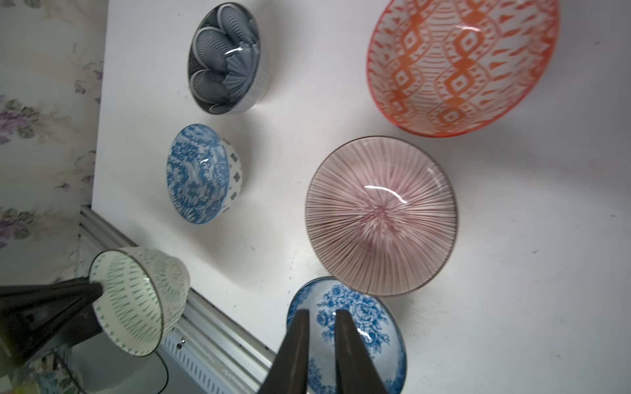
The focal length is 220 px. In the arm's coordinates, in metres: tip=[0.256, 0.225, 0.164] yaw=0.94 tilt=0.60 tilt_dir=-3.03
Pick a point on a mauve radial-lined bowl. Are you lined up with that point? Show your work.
Mauve radial-lined bowl: pixel (382, 211)
Where the gripper would land if lowered straight down: (373, 250)
Offset right in the image ≈ 0.005 m
Offset up in the image ≈ 0.032 m
Image right, in the arm's axes = (cos(yaw), sin(yaw)) = (cos(0.94), sin(0.94)) = (0.590, 0.808)
Image up, in the arm's axes = (-sin(yaw), cos(yaw)) = (-0.808, 0.590)
Move = offset right × image right + offset up × image up = 0.005 × (0.590, 0.808) + 0.032 × (-0.808, 0.590) = (-0.023, 0.023) m
Goal = tip + move = (0.256, 0.225) + (-0.023, 0.023) = (0.233, 0.248) m
Length of the move = √((-0.023)² + 0.023²) = 0.033 m
Lined up (within 0.02 m)? 0.033 ≥ 0.02, so no
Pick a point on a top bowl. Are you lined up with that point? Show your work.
Top bowl: pixel (458, 58)
Where the gripper would land if lowered straight down: (373, 250)
Offset right in the image ≈ 0.068 m
Offset up in the image ≈ 0.160 m
Image right, in the arm's axes = (cos(yaw), sin(yaw)) = (cos(0.94), sin(0.94)) = (0.590, 0.808)
Image up, in the arm's axes = (-sin(yaw), cos(yaw)) = (-0.808, 0.590)
Move = offset right × image right + offset up × image up = 0.068 × (0.590, 0.808) + 0.160 × (-0.808, 0.590) = (-0.089, 0.149) m
Goal = tip + move = (0.256, 0.225) + (-0.089, 0.149) = (0.167, 0.374) m
Length of the move = √((-0.089)² + 0.149²) = 0.174 m
Lined up (within 0.02 m)? 0.174 ≥ 0.02, so no
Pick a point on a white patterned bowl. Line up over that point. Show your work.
White patterned bowl: pixel (128, 324)
Where the gripper would land if lowered straight down: (373, 250)
Offset right in the image ≈ -0.269 m
Offset up in the image ≈ -0.098 m
Image right, in the arm's axes = (cos(yaw), sin(yaw)) = (cos(0.94), sin(0.94)) = (0.590, 0.808)
Image up, in the arm's axes = (-sin(yaw), cos(yaw)) = (-0.808, 0.590)
Move = offset right × image right + offset up × image up = -0.269 × (0.590, 0.808) + (-0.098) × (-0.808, 0.590) = (-0.080, -0.275) m
Goal = tip + move = (0.256, 0.225) + (-0.080, -0.275) = (0.176, -0.050) m
Length of the move = √((-0.080)² + (-0.275)²) = 0.286 m
Lined up before the move (within 0.02 m)? 0.286 ≥ 0.02, so no
